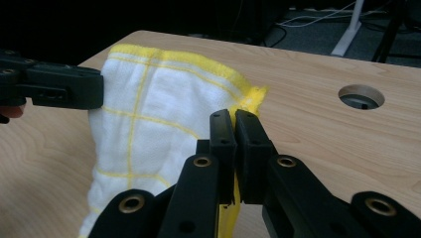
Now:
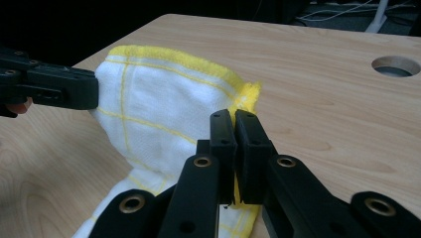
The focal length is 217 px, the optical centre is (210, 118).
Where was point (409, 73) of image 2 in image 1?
[374, 102]
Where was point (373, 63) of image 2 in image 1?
[340, 92]
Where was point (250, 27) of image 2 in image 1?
[221, 47]
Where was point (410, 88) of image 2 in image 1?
[374, 123]
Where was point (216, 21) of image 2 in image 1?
[188, 40]
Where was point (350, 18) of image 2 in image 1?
[327, 24]
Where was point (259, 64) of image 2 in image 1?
hidden
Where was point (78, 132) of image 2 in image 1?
[30, 176]
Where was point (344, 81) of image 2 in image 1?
[310, 114]
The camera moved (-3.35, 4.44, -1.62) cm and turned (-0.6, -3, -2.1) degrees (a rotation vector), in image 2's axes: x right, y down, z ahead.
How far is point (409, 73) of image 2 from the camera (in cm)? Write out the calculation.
Same point in image 1: (374, 102)
Lens distortion: small
Corrected for the turn = (374, 102) rotated by (0.6, 3, 2.1) degrees = (393, 105)
Parallax in y = 105 - 73 = 32 px
Pixels from centre = 105 - 118 = -13 px
Depth = (focal length × move down - pixels from centre × move ahead) / parallax = (217 × 4.44 - (-13) × (-1.62)) / 32 = (963.48 - 21.06) / 32 = 942.42 / 32 = 29.5 cm
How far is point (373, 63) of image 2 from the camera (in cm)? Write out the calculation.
Same point in image 1: (340, 92)
Lens distortion: small
Corrected for the turn = (340, 92) rotated by (0.6, 3, 2.1) degrees = (357, 94)
Parallax in y = 94 - 63 = 31 px
Pixels from centre = 94 - 118 = -24 px
Depth = (focal length × move down - pixels from centre × move ahead) / parallax = (217 × 4.44 - (-24) × (-1.62)) / 31 = (963.48 - 38.88) / 31 = 924.6 / 31 = 29.8 cm
